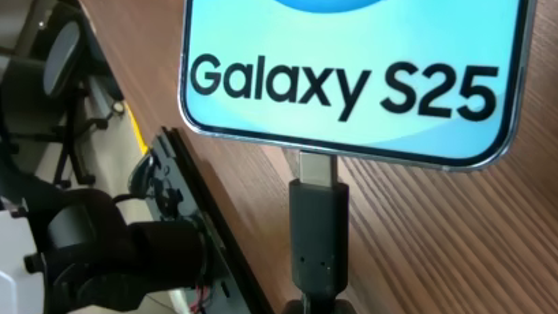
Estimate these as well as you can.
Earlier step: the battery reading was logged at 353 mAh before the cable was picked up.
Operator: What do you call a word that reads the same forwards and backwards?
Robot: A palindrome
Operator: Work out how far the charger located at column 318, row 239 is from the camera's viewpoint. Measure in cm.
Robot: 9.2 centimetres
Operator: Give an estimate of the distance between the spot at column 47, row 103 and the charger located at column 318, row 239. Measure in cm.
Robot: 242.0 centimetres
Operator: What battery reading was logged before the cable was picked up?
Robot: 353 mAh
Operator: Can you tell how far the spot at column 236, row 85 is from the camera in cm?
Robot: 8.4 centimetres
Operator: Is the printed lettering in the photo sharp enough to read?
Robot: Yes, it's clearly legible
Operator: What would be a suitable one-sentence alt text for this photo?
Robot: A black cable connector lines up with the edge of a device on a wood-grain tabletop, with robot equipment and an office chair nearby.
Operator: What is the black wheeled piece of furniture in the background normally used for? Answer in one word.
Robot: Sitting
